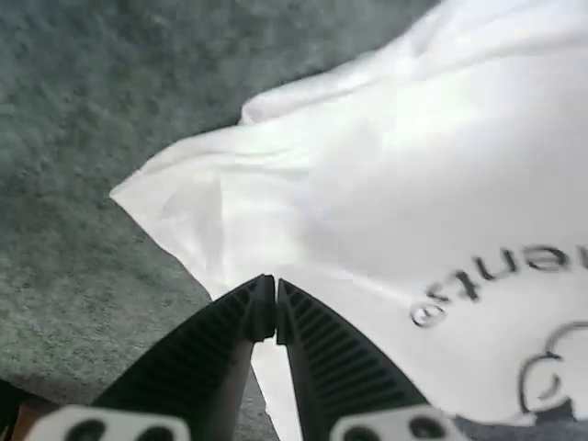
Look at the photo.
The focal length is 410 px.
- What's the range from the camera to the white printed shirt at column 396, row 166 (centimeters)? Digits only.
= 12.9
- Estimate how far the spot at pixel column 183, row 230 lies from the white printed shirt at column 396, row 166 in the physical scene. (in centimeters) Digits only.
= 7.9
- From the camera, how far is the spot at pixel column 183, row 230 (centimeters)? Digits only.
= 15.2
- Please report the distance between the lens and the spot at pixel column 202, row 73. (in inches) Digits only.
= 4.6
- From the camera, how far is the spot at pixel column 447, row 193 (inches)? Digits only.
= 5.2
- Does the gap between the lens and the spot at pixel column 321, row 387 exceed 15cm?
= no
